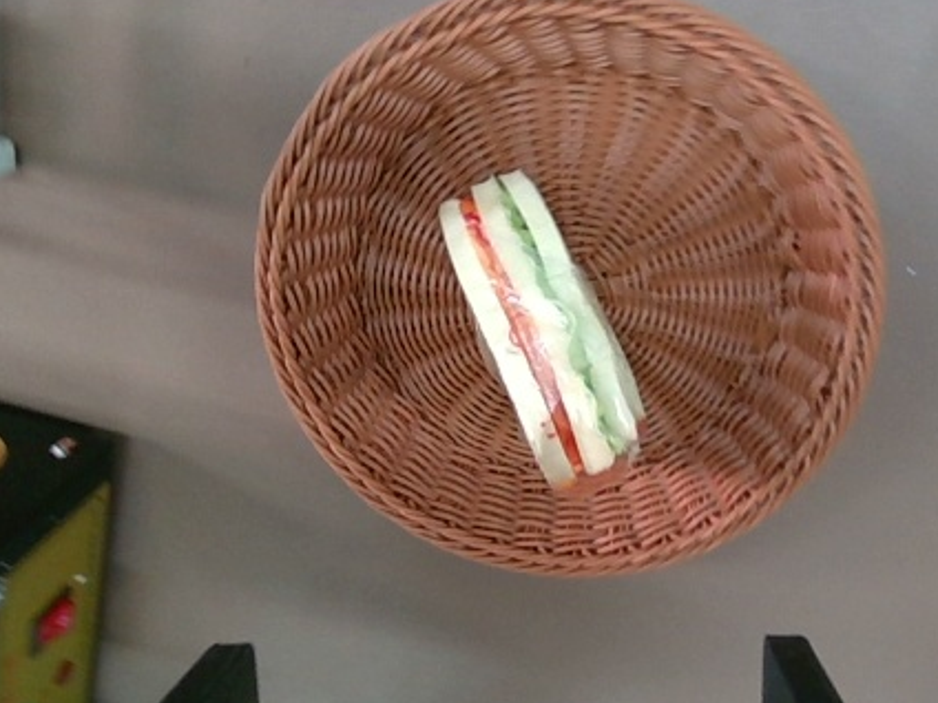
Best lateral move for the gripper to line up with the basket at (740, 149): right.
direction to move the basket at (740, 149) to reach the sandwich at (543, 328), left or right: left
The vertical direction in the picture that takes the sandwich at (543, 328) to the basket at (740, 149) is up.
